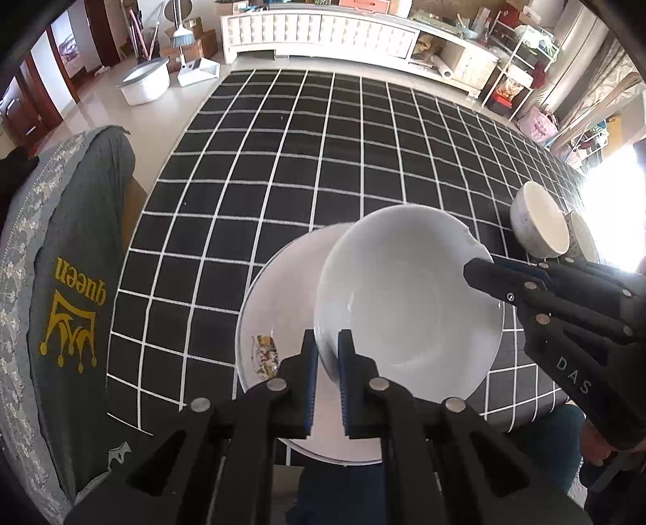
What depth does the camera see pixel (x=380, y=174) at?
27.1 centimetres

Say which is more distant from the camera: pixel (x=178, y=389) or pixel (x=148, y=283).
pixel (x=148, y=283)

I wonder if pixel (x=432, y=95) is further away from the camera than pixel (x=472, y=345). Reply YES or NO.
YES

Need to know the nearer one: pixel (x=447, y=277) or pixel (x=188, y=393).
pixel (x=447, y=277)

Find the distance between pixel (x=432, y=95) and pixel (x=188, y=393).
59.7 centimetres

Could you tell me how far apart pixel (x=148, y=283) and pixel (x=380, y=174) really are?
28.1 centimetres

